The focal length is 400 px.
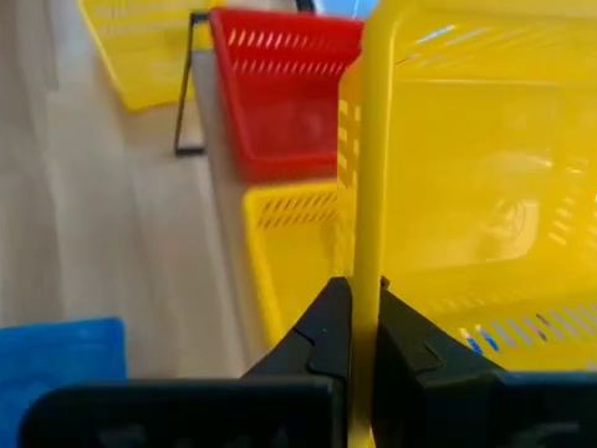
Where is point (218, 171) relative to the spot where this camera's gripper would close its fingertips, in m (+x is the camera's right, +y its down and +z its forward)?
(-0.073, -0.058, 0.190)

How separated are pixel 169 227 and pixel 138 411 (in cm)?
40.2

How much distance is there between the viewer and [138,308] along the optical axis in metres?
0.385

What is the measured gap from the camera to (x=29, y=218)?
37.4cm

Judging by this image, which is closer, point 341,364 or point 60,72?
point 341,364

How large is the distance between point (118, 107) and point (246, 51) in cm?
19.8

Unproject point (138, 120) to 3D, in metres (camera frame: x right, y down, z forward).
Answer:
(-0.174, -0.113, 0.445)

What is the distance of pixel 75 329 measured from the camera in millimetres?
343

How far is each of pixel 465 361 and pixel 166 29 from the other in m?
0.535

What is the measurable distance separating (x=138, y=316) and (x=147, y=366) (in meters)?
0.046

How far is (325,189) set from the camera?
0.840 ft

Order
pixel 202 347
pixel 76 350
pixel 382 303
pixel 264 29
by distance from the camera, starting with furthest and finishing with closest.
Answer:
pixel 202 347, pixel 76 350, pixel 264 29, pixel 382 303

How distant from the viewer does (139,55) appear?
1.542 ft

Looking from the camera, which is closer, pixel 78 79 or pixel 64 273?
pixel 64 273

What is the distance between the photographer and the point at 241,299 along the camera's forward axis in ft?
0.899

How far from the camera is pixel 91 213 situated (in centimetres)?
39.6

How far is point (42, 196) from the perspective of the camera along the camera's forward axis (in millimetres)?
385

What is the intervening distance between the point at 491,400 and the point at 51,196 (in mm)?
432

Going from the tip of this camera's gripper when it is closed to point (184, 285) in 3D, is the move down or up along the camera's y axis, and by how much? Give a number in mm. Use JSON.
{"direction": "down", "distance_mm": 42}

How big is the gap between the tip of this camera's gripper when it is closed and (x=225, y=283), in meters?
0.330

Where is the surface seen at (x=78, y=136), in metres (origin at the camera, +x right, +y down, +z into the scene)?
(-0.222, -0.089, 0.416)

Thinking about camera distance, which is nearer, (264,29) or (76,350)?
(264,29)

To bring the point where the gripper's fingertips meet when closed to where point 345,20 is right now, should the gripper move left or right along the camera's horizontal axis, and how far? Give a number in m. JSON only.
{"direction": "right", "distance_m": 0.027}

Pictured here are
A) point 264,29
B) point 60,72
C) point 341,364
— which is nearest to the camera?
point 341,364

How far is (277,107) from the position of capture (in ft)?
1.113

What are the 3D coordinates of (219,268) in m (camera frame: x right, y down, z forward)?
(-0.082, 0.046, 0.426)

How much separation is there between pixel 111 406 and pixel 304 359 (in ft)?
0.111
